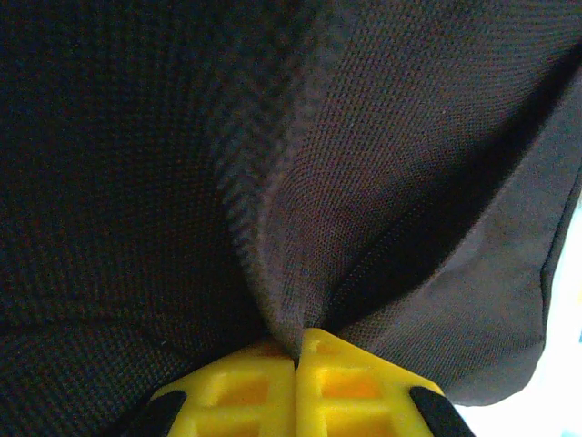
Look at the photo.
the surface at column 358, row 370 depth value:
0.071m
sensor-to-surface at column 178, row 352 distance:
0.066m
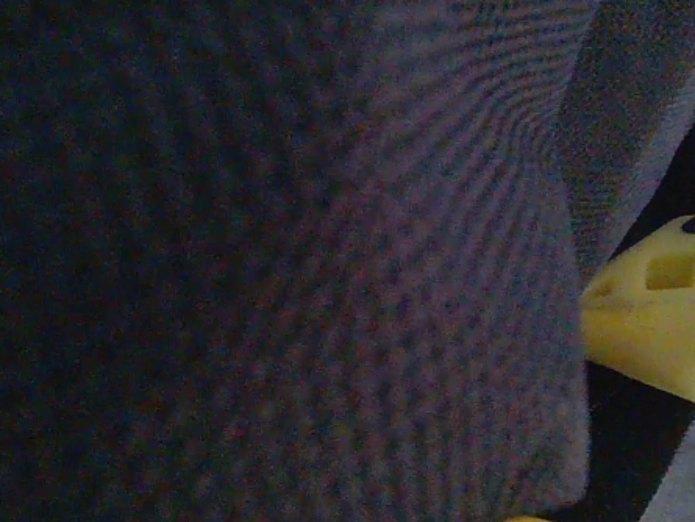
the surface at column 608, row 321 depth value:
0.138m
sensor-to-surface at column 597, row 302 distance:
0.138m
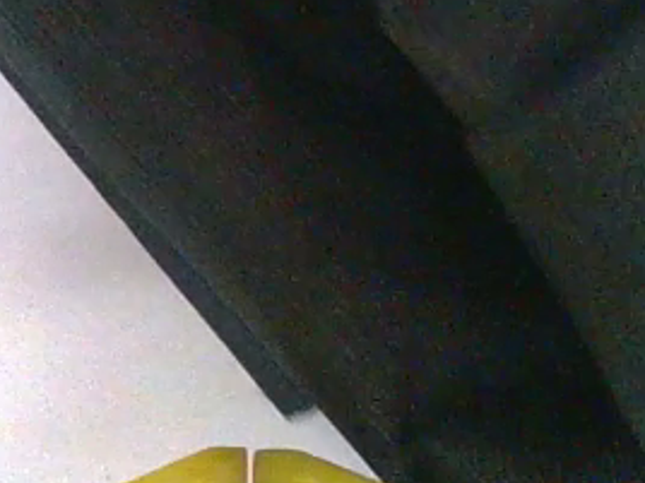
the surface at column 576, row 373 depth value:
0.124m
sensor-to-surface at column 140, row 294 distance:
0.138m
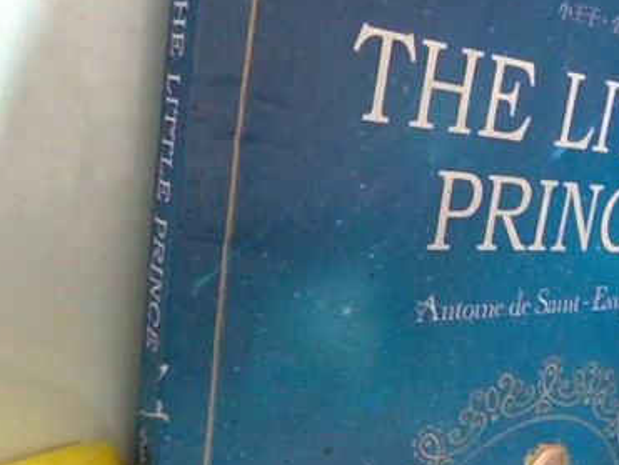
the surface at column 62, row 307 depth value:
0.090m
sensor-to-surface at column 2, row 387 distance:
0.089m
